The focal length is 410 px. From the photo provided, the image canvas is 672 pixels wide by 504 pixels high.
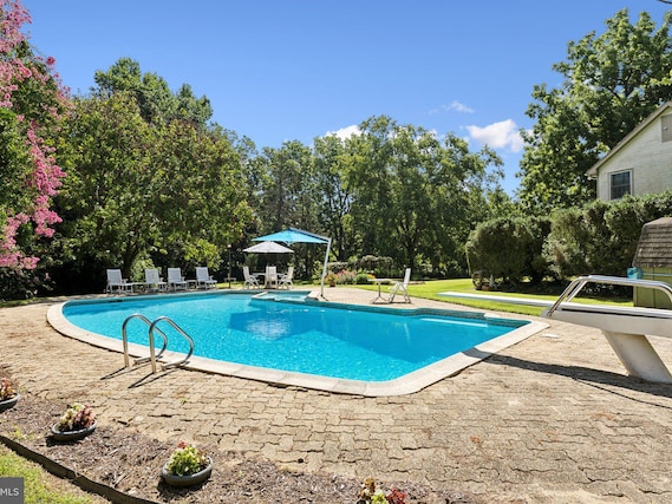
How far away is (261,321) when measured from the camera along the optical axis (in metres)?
11.6

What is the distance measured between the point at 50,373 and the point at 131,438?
8.96 feet

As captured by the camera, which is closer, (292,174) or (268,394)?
(268,394)

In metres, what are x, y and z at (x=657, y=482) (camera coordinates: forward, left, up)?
(2.76, -2.10, -1.51)

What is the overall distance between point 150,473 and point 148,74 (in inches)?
1585

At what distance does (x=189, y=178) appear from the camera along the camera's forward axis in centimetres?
1857

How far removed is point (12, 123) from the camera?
25.9ft

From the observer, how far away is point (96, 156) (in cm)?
1640

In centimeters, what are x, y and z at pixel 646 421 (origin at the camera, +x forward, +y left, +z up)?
(376, -276, -151)

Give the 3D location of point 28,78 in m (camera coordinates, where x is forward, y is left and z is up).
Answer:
(11.04, 8.54, 4.83)

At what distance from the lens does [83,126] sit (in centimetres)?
1641

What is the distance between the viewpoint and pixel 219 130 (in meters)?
27.9

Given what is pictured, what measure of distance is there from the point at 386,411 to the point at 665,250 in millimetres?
9480

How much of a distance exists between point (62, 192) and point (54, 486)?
15.4 metres

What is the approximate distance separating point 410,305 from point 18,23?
12870 millimetres

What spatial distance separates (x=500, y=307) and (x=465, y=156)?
21.4m

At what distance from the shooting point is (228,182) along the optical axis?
20409 millimetres

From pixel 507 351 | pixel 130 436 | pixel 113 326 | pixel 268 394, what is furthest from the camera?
pixel 113 326

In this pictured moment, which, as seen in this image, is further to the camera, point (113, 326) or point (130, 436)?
point (113, 326)

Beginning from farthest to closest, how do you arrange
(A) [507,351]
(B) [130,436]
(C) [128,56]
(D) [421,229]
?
(C) [128,56] → (D) [421,229] → (A) [507,351] → (B) [130,436]

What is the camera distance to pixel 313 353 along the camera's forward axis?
7.98m

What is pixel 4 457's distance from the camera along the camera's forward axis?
3074mm

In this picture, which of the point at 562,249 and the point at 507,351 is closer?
the point at 507,351
